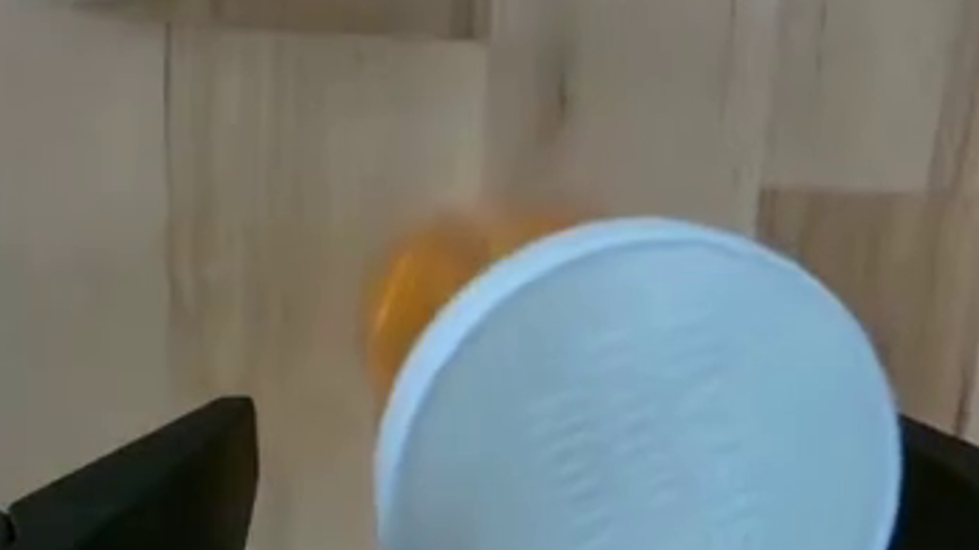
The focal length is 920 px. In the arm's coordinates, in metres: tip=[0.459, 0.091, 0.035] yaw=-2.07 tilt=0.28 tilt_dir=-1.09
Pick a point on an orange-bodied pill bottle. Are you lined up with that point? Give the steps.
Orange-bodied pill bottle: pixel (636, 489)
Where the gripper would land: (571, 457)
Error right in the picture ≈ -0.003 m
Error up in the picture ≈ 0.008 m (as if seen from straight overhead; perspective puts the point's pixel below the landing spot)
Picture right, in the arm's axes = (cos(yaw), sin(yaw)) = (cos(-2.07), sin(-2.07)) = (-0.479, -0.878)
Picture up, in the arm's axes = (-sin(yaw), cos(yaw)) = (0.878, -0.479)
Move = error right × picture right + error up × picture up = -0.003 × (-0.479, -0.878) + 0.008 × (0.878, -0.479) = (0.008, -0.001) m
New position = tip + move = (0.459, 0.091) + (0.008, -0.001) = (0.467, 0.090) m
Distance to move = √(0.008² + (-0.001)²) = 0.008 m
Lined up (within 0.02 m)? 0.008 < 0.02, so yes
